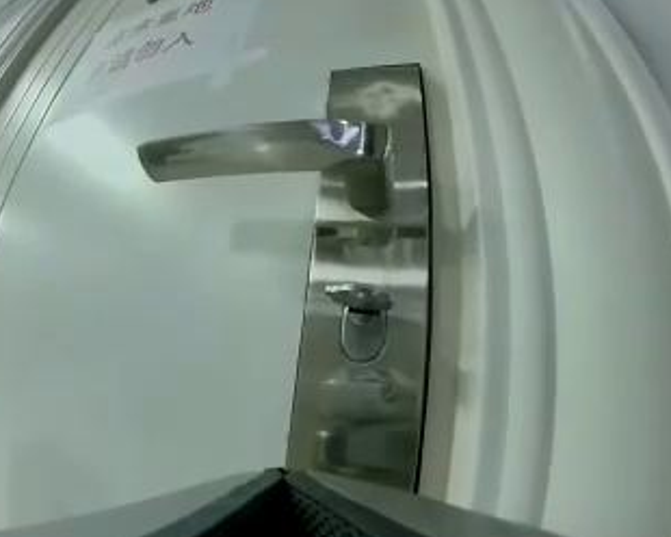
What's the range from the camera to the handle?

Roughly 15.3 centimetres from the viewpoint.

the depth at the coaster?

I can't tell, because I don't see any coaster.

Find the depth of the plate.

Somewhere near 17.4 centimetres.

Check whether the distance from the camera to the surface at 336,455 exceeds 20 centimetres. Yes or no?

no

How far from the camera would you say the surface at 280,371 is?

Roughly 17.8 centimetres.

